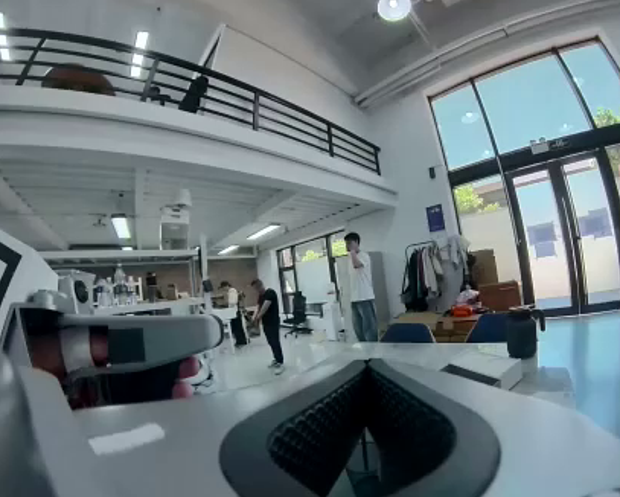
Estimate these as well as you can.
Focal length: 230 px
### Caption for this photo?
A gripper's view over a white table in a bright, two-level workspace with people standing in the background.

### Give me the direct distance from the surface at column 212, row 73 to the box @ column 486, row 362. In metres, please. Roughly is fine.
3.5 m

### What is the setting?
A bright, high-ceilinged indoor workspace

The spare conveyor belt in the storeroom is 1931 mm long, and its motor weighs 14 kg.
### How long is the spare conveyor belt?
1931 mm

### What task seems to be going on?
No clear task can be made out; the gripper is over a white table and isn't visibly holding anything.

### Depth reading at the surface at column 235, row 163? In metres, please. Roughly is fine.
2.2 m

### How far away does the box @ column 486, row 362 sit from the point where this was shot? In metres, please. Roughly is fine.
0.6 m

